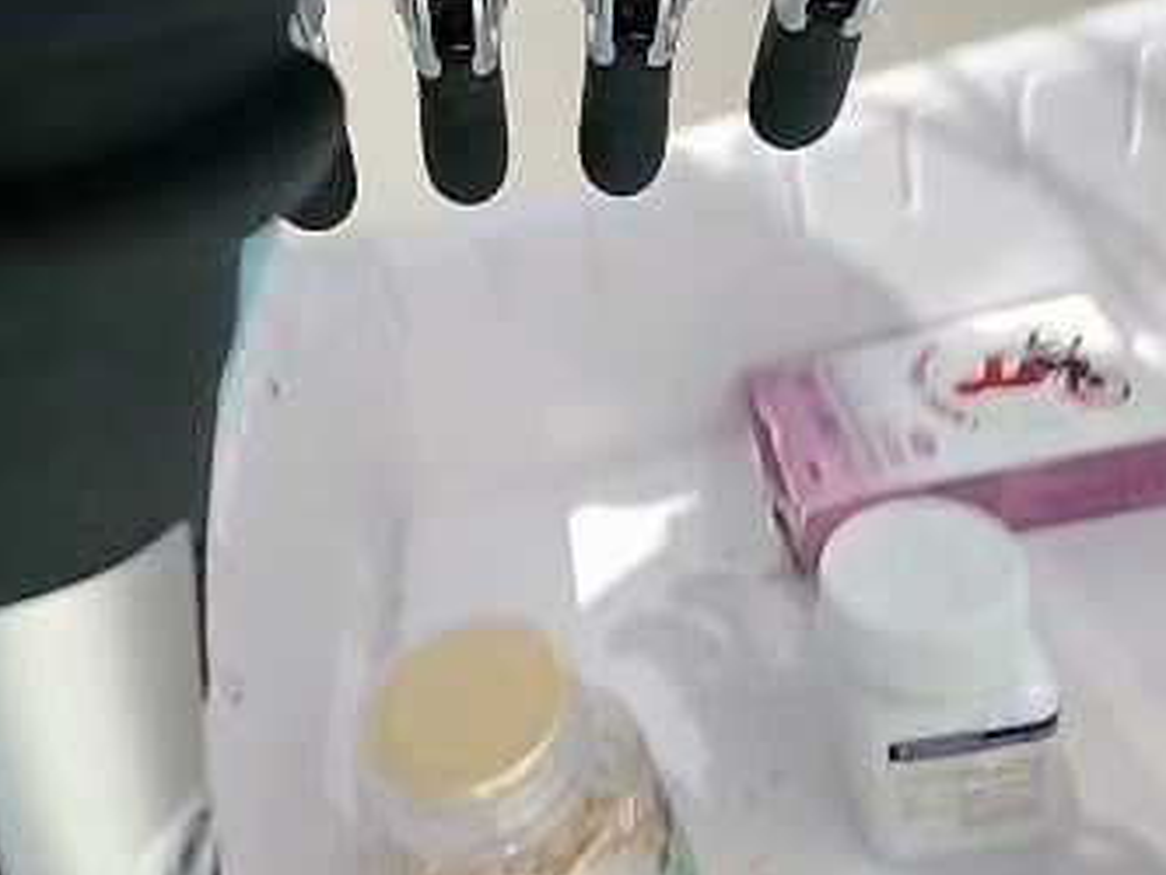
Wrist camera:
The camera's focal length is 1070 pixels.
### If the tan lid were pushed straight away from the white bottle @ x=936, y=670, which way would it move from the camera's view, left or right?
left

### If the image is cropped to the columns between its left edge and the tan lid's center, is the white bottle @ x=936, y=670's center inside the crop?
no

